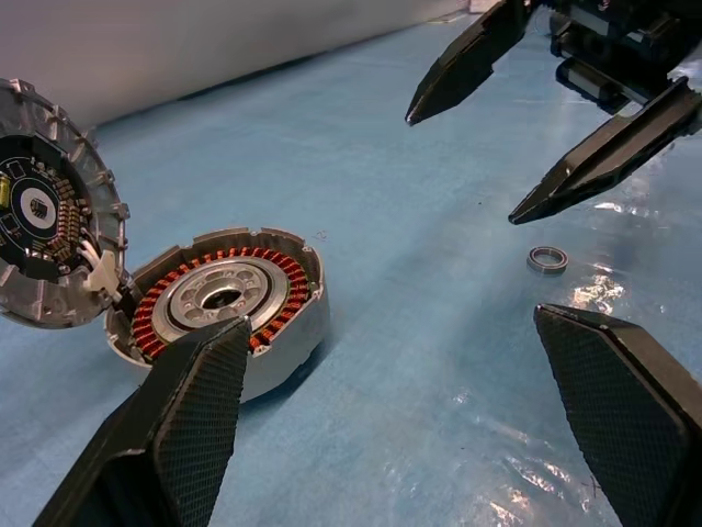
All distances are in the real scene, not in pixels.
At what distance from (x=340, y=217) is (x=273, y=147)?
0.492ft

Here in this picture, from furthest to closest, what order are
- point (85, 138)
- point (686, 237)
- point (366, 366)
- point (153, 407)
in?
point (686, 237) → point (366, 366) → point (85, 138) → point (153, 407)

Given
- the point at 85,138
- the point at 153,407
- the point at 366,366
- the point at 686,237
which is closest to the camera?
the point at 153,407

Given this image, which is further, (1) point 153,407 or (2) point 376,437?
(2) point 376,437

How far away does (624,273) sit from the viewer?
0.813ft

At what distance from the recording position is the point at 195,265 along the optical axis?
208 millimetres

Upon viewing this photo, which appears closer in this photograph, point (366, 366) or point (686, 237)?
point (366, 366)

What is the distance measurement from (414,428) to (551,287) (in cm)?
12.0

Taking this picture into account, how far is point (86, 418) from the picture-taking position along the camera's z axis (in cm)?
19.5

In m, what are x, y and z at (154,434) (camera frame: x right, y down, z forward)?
(-0.028, 0.023, 0.061)

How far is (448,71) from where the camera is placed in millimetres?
197

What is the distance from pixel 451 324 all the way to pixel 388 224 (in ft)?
0.325

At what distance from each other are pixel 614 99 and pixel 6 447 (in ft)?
0.998

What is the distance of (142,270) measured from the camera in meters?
0.201

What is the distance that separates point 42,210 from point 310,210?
19.0cm

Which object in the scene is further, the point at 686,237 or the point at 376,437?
the point at 686,237

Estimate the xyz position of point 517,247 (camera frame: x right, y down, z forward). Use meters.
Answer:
(0.105, -0.016, 0.272)

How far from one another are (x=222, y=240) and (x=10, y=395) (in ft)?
0.420

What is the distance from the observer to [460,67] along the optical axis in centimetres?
19.9

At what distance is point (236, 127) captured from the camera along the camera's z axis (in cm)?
46.6

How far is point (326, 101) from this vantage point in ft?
1.656

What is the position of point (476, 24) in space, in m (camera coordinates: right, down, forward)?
(0.058, -0.117, 0.198)

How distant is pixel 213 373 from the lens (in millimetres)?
81
